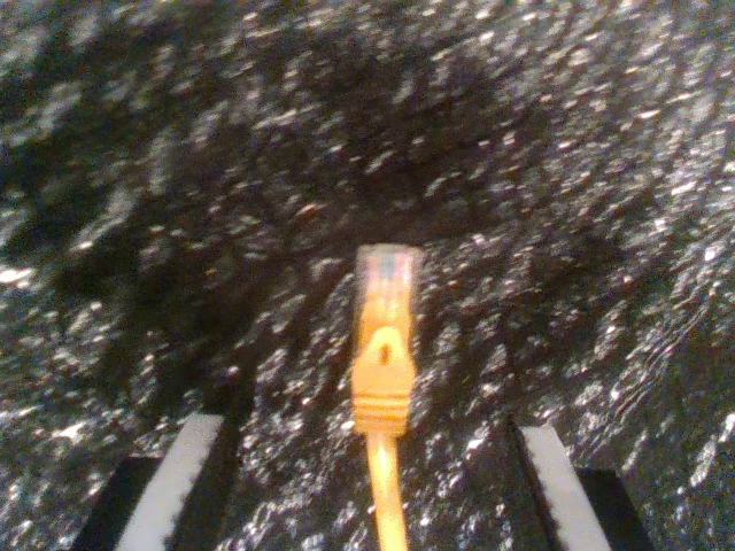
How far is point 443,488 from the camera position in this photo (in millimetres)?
168

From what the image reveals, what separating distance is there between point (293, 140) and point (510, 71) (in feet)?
0.140

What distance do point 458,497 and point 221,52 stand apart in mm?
115

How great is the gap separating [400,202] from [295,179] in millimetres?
21

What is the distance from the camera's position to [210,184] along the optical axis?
12.6cm

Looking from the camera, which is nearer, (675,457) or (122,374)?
(122,374)

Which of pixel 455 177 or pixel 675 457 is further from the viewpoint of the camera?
pixel 675 457

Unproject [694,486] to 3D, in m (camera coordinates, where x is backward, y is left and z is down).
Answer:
(-0.187, -0.084, 0.056)

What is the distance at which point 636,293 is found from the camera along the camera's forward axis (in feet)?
0.517

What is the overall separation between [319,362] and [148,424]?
0.037 meters

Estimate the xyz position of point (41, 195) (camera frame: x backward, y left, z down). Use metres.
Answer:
(-0.121, 0.057, -0.013)

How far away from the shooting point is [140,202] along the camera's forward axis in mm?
124

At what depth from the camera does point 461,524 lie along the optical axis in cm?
17.4

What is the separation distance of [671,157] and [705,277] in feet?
0.102

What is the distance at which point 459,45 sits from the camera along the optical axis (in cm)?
12.7

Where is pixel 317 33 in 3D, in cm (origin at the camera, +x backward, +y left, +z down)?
(-11.9, 1.0, -4.1)

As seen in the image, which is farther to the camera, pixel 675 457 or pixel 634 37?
pixel 675 457

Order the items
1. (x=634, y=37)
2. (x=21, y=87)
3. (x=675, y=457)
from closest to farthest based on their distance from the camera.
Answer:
(x=21, y=87) < (x=634, y=37) < (x=675, y=457)

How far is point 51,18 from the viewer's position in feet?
0.362

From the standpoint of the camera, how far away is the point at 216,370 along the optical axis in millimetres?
141

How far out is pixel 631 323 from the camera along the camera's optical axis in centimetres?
16.1

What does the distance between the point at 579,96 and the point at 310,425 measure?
8.7cm

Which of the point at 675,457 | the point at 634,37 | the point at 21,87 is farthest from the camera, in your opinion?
the point at 675,457
